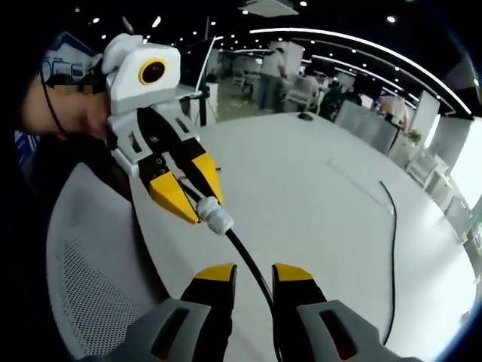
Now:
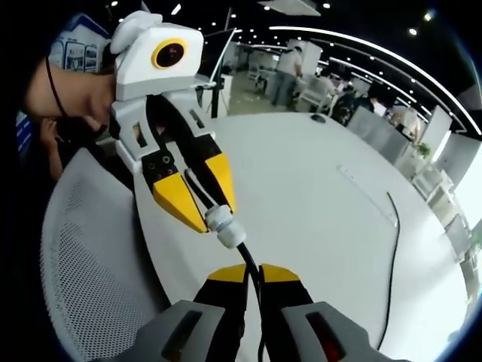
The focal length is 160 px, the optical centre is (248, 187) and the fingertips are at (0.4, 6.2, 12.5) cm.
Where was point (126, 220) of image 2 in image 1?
[126, 228]
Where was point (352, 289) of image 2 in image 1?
[355, 278]
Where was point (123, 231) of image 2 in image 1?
[124, 238]
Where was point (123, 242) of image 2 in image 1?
[125, 249]
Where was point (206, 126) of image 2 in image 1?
[191, 130]
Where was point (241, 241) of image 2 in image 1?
[229, 226]
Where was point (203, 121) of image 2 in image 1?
[188, 126]
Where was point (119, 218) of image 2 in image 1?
[119, 226]
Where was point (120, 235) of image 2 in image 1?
[122, 242]
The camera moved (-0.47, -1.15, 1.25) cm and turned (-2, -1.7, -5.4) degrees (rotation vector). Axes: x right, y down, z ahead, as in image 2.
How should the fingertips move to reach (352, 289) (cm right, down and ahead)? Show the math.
In image 1: (355, 278)
Lens distortion: too large to triangulate
Estimated depth ≈ 21.0 cm
Right of the camera ≈ 20.1 cm
Down from the camera ≈ 19.6 cm
Offset = (right, down, depth) - fingertips = (20.1, 19.6, 21.0) - (0.4, 6.2, 12.5) = (19.7, 13.4, 8.5) cm
If I closed now, would that point be between the fingertips? no
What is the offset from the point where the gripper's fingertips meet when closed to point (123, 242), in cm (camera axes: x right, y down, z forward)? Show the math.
In image 1: (125, 249)
Lens distortion: significant, but it mostly cancels in the depth
Without the rotation = (125, 249) rotated by (2, 1.7, 5.4) degrees = (129, 230)
Disparity in y = 230 - 242 = -12 px
Pixels from centre = 230 - 187 = 43 px
Depth = (focal length × move down - pixels from centre × move ahead) / disparity = (160 × (-1.15) - 43 × 1.25) / (-12) = (-184 - 53.75) / (-12) = -237.75 / (-12) = 19.8 cm
Right of the camera ≈ -21.1 cm
Down from the camera ≈ 9.2 cm
Offset = (right, down, depth) - fingertips = (-21.1, 9.2, 19.8) - (0.4, 6.2, 12.5) = (-21.5, 3.0, 7.3) cm
If I closed now, would that point be between the fingertips? no
